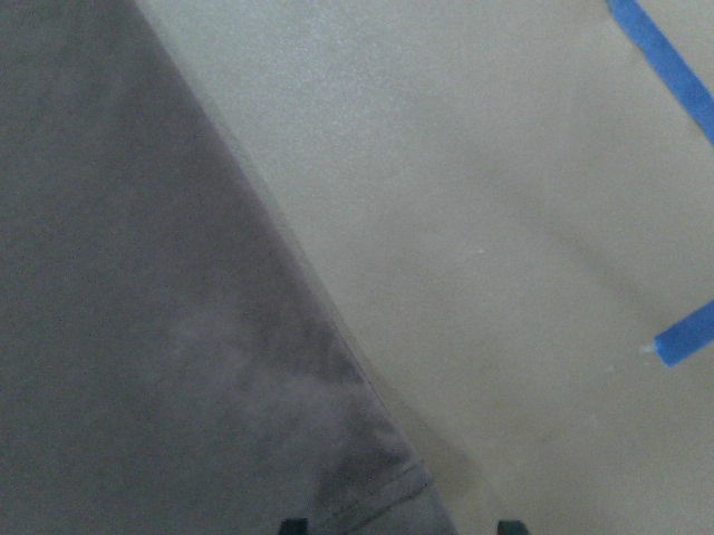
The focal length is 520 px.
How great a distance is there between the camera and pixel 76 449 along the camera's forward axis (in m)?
0.163

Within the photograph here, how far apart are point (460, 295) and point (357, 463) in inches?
2.37

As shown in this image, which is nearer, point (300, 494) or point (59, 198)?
point (300, 494)

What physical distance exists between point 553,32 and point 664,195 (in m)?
0.066

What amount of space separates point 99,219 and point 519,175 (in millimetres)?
141

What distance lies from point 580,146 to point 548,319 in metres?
0.058

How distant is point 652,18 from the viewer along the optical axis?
174 millimetres

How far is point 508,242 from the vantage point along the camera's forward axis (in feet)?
0.541

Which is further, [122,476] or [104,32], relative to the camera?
[104,32]

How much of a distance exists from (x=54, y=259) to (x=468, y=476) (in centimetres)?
15.2

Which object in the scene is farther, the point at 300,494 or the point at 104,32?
the point at 104,32

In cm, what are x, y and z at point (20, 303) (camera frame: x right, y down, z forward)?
(-11.4, 1.3, 17.3)

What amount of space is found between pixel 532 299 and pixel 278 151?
0.097 metres

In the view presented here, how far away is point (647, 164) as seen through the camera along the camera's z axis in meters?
0.166

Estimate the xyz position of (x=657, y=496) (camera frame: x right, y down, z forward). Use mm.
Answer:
(87, 67, 150)

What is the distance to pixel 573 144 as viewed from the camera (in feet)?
0.553

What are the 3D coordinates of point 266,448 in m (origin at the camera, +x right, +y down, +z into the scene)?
(-0.028, 0.056, 0.159)

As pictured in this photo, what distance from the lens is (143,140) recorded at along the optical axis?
0.180 metres

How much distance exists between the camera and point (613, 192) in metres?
0.165

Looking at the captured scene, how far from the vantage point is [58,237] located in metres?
0.176

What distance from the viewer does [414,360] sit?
0.528ft
